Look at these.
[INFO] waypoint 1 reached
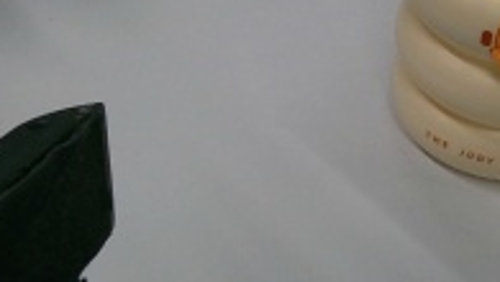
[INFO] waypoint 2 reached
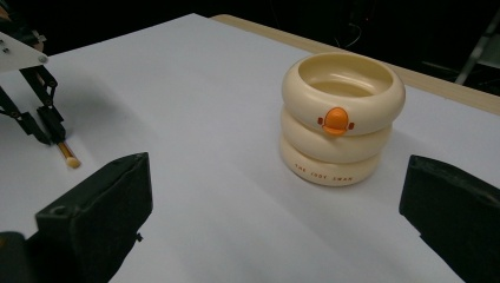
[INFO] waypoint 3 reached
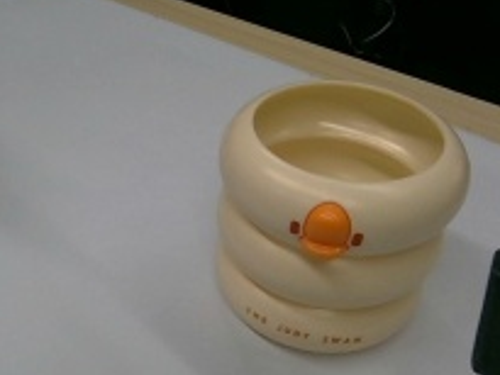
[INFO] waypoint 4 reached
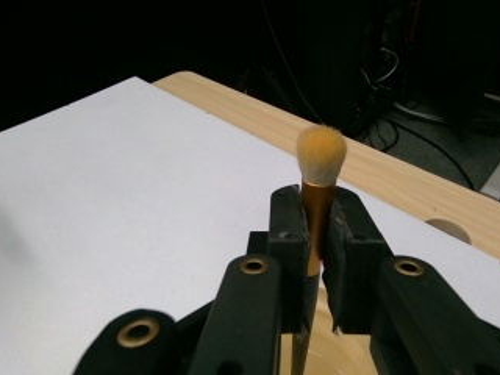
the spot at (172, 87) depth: 61.3cm
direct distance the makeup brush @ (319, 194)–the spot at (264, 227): 24.7cm
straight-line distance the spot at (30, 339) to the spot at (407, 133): 162.4cm
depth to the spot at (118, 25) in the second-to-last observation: 55.5cm
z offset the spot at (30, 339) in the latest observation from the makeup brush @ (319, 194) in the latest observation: 18.9cm
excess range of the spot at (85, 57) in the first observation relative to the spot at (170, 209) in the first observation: 7.7cm
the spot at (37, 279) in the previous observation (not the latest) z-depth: 27.8cm
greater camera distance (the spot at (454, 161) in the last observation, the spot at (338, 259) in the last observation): The spot at (454, 161) in the last observation
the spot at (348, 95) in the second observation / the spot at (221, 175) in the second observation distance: 15.6cm
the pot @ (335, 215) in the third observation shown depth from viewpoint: 19.8cm
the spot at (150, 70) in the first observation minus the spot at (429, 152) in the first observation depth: 7.0cm
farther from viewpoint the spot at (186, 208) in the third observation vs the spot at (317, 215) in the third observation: The spot at (186, 208) in the third observation
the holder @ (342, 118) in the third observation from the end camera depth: 18.7cm
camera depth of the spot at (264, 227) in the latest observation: 33.2cm
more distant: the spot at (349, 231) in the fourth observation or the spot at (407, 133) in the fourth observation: The spot at (407, 133) in the fourth observation
